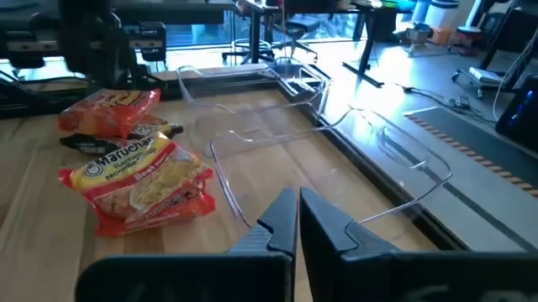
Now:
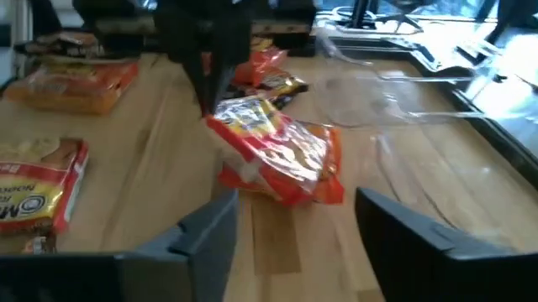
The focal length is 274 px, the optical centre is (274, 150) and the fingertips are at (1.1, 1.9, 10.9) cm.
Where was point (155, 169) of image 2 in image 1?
[15, 242]
